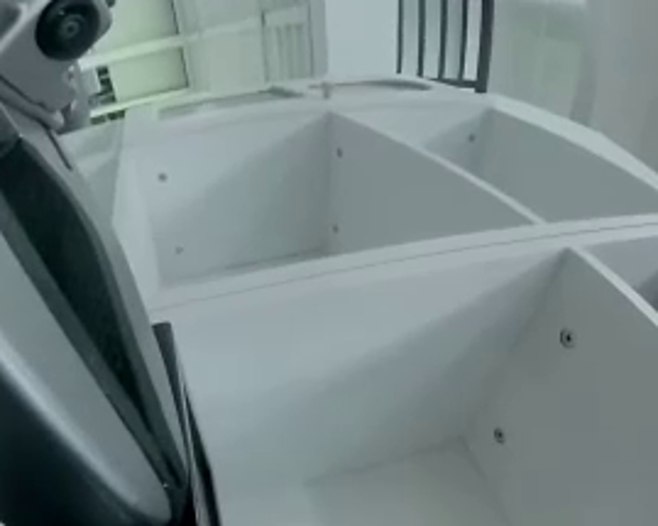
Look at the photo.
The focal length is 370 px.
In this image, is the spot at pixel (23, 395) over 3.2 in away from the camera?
no

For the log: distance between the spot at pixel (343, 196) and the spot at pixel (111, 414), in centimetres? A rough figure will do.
That's roughly 58 cm.

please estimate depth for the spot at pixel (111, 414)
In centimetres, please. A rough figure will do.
Its depth is about 5 cm.

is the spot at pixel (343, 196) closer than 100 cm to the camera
yes

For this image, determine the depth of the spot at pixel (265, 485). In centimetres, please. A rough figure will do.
Depth: 32 cm.

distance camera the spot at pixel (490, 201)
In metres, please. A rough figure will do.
0.35 m, roughly.

